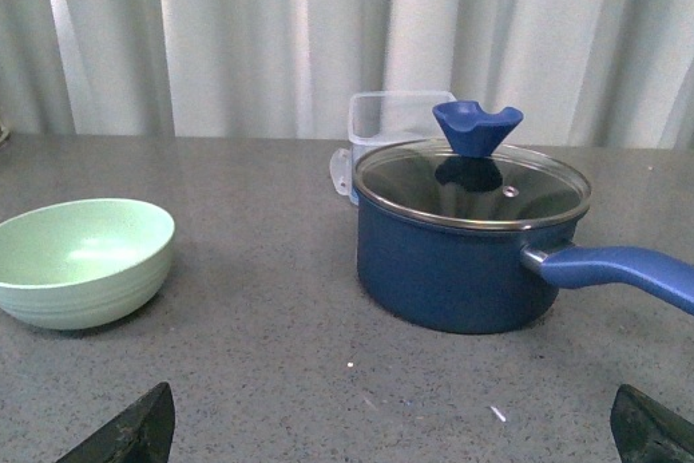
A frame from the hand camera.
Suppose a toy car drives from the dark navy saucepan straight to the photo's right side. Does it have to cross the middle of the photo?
No.
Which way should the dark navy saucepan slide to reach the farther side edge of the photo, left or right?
Left.
